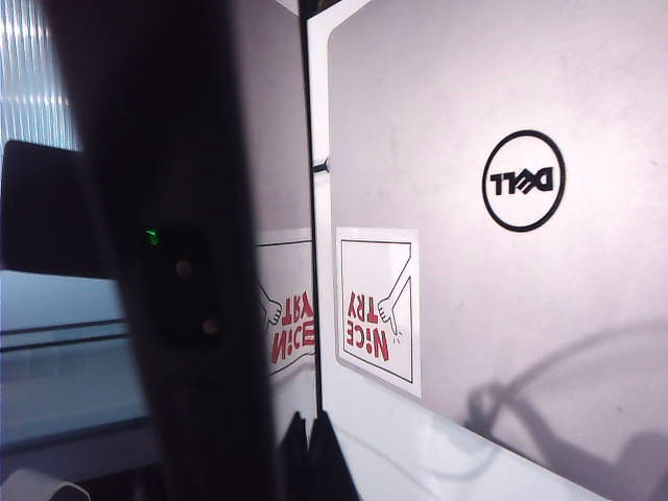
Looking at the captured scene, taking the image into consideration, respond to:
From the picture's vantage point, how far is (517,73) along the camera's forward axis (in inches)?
7.44

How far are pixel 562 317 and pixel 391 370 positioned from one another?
121 millimetres

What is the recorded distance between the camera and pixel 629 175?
152 millimetres

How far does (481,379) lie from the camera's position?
214mm

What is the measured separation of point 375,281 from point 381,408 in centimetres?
9.7

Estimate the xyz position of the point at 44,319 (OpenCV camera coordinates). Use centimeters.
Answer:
(-190.6, 45.7, 307.3)

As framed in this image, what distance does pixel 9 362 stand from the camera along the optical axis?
299.1cm

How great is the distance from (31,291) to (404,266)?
336.7cm

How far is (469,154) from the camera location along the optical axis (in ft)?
0.70

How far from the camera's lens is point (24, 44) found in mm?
2014

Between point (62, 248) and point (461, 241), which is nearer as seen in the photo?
point (461, 241)

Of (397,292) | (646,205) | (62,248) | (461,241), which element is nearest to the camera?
(646,205)

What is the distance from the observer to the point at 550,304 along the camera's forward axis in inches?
7.09

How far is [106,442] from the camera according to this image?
2.81m

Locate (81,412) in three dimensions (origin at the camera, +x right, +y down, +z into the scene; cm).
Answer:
(-156.9, 99.6, 289.7)

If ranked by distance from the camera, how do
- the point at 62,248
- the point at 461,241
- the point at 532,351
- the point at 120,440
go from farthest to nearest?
the point at 120,440 → the point at 62,248 → the point at 461,241 → the point at 532,351

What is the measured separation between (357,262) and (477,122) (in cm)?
12.4

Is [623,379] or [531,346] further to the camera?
[531,346]

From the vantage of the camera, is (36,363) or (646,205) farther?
(36,363)

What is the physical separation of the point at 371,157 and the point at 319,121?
4.24 inches

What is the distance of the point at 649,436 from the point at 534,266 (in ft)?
0.22

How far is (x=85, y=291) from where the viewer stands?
3.15 m

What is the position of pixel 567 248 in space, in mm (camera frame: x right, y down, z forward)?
(82, 0, 173)
